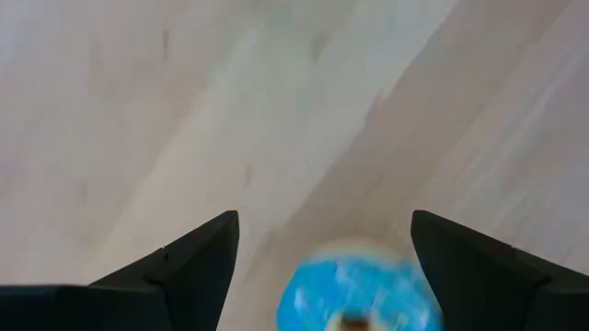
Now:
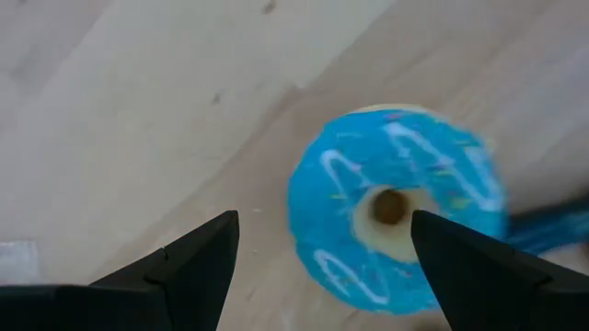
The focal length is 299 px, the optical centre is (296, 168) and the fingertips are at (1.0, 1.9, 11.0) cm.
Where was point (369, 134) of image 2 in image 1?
[325, 278]
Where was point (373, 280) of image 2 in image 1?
out of view
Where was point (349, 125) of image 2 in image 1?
[311, 271]
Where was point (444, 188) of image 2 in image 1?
[388, 310]
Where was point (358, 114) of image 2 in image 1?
[317, 262]
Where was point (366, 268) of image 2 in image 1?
out of view
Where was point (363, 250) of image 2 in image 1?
out of view
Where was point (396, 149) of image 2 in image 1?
[347, 285]
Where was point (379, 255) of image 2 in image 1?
out of view
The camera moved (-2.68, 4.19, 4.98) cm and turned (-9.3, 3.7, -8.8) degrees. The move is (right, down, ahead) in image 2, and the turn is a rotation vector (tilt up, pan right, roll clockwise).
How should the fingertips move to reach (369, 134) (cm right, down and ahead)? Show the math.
In image 1: (325, 278)
Lens distortion: small
With the camera's turn undone = (325, 278) rotated by (9.3, -3.7, 8.8) degrees = (292, 227)
Disparity in y = 227 − 134 = 93 px
Pixels from centre = 227 − 168 = 59 px
Depth = (focal length × move down − pixels from centre × move ahead) / disparity = (299 × 4.19 − 59 × 4.98) / 93 = (1252.81 − 293.82) / 93 = 958.99 / 93 = 10.3 cm
Right of the camera = (x − centre x) × depth / focal length = (369 − 296) × 10.3 / 299 = 2.5 cm
Down from the camera = (y − centre y) × depth / focal length = (134 − 168) × 10.3 / 299 = -1.2 cm
From the fingertips = (right, down, depth) − fingertips = (2.5, -1.2, 10.3) − (1.0, 1.9, 11.0) = (1.5, -3.1, -0.7) cm
Would the fingertips close on that exact spot? no
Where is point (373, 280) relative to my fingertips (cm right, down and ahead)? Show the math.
In image 1: out of view, so can't triangulate
Depth by eye ≈ 10.9 cm
Right of the camera = (x − centre x) × depth / focal length = (373 − 296) × 10.9 / 299 = 2.8 cm
Down from the camera = (y − centre y) × depth / focal length = (280 − 168) × 10.9 / 299 = 4.1 cm
From the fingertips = (right, down, depth) − fingertips = (2.8, 4.1, 10.9) − (1.0, 1.9, 11.0) = (1.8, 2.2, -0.1) cm
Would the fingertips close on that exact spot? no
